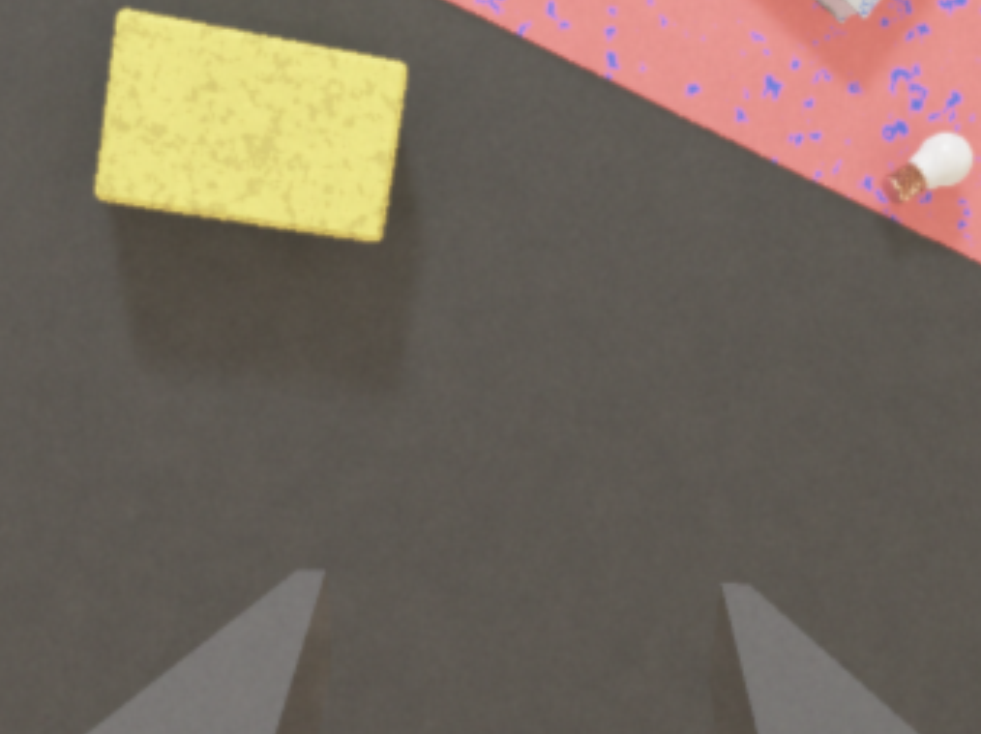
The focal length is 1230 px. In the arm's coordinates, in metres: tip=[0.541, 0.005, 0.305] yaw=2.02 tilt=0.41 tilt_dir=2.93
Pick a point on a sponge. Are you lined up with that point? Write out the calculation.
Sponge: pixel (248, 129)
Where the gripper would land: (324, 343)
Error right in the picture: about -0.026 m
Error up in the picture: about 0.069 m
Picture right, in the arm's axes = (cos(yaw), sin(yaw)) = (cos(2.02), sin(2.02)) = (-0.434, 0.901)
Picture up, in the arm's axes = (-sin(yaw), cos(yaw)) = (-0.901, -0.434)
Move = error right * picture right + error up * picture up = -0.026 * (-0.434, 0.901) + 0.069 * (-0.901, -0.434) = (-0.051, -0.053) m
Target = tip + move = (0.541, 0.005) + (-0.051, -0.053) = (0.490, -0.048) m
Length of the move = sqrt((-0.051)^2 + (-0.053)^2) = 0.074 m
Lined up (within 0.02 m)? 0.074 >= 0.02, so no
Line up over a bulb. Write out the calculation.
Bulb: pixel (930, 169)
Where the gripper would land: (324, 343)
Error right in the picture: about 0.216 m
Error up in the picture: about 0.066 m
Picture right, in the arm's axes = (cos(yaw), sin(yaw)) = (cos(2.02), sin(2.02)) = (-0.434, 0.901)
Picture up, in the arm's axes = (-sin(yaw), cos(yaw)) = (-0.901, -0.434)
Move = error right * picture right + error up * picture up = 0.216 * (-0.434, 0.901) + 0.066 * (-0.901, -0.434) = (-0.153, 0.166) m
Target = tip + move = (0.541, 0.005) + (-0.153, 0.166) = (0.388, 0.171) m
Length of the move = sqrt((-0.153)^2 + 0.166^2) = 0.226 m
Lined up to begin with (within 0.02 m)? 0.226 >= 0.02, so no
